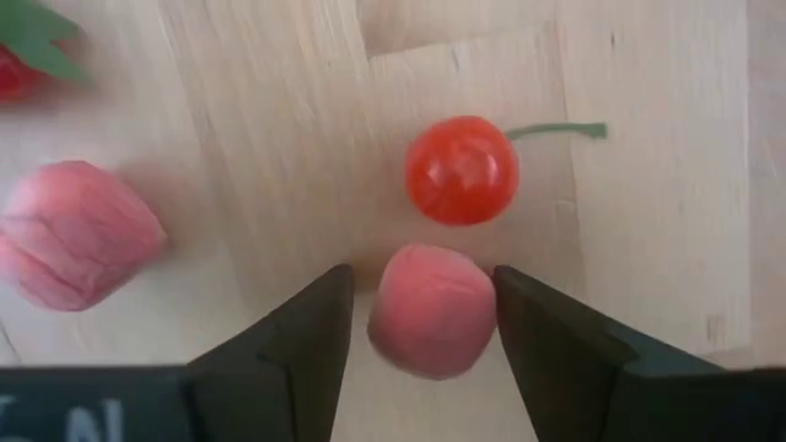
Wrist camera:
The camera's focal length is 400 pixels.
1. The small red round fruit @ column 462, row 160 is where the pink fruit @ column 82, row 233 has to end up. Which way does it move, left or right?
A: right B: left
A: right
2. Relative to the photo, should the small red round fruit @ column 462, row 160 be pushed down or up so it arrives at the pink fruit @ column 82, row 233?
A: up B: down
B: down
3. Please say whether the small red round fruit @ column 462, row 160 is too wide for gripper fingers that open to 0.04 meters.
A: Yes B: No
B: No
